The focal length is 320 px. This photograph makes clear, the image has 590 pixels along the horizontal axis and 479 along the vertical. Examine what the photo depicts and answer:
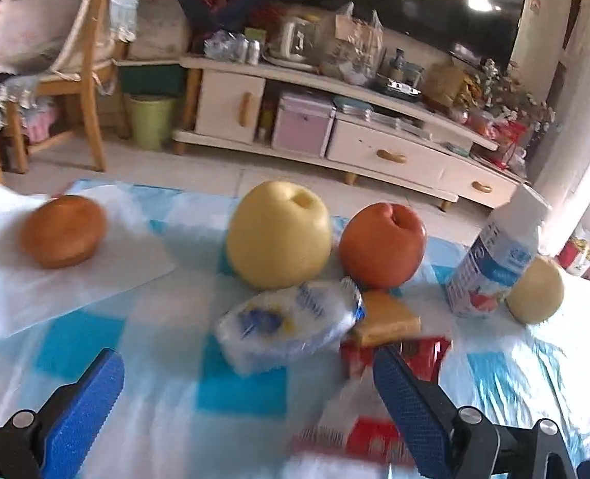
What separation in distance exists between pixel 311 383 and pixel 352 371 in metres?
0.028

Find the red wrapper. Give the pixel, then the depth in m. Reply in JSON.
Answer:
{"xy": [367, 432], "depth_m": 0.134}

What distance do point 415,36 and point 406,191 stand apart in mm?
783

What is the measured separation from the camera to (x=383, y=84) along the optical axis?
1.192m

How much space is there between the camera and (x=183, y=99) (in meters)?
1.195

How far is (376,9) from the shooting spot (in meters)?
1.120

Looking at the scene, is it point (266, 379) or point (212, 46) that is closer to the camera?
point (266, 379)

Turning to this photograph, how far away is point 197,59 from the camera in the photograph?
1027 mm

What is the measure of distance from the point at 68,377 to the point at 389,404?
17.5 cm

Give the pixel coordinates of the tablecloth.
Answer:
[558,366]

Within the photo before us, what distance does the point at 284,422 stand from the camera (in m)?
0.162

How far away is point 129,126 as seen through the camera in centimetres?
127.3

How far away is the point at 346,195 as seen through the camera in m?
1.313

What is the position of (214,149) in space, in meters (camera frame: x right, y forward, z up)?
(-0.356, 1.381, 0.415)

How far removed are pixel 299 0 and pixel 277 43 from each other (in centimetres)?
28.6

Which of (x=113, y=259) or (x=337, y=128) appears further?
(x=337, y=128)

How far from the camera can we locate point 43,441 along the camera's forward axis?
0.146 feet

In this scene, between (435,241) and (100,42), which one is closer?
(435,241)

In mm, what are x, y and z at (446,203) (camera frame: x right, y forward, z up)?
(771, 1471, 190)
